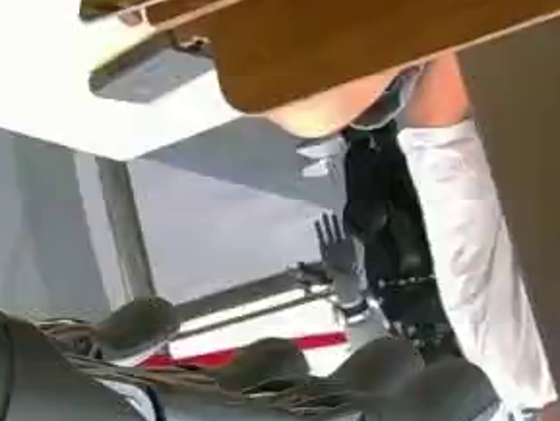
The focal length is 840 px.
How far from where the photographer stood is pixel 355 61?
200 millimetres

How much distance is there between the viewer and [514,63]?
11.83 inches

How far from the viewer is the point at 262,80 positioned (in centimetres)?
20.6

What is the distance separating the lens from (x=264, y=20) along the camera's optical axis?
207 mm

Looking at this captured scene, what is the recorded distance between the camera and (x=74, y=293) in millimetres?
1524

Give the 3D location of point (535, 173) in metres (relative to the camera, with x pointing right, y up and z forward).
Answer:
(0.087, 0.013, 0.284)

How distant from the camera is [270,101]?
20.4cm

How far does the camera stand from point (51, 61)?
475mm

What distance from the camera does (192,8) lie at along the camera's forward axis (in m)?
0.18

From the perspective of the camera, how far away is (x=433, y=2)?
7.67 inches
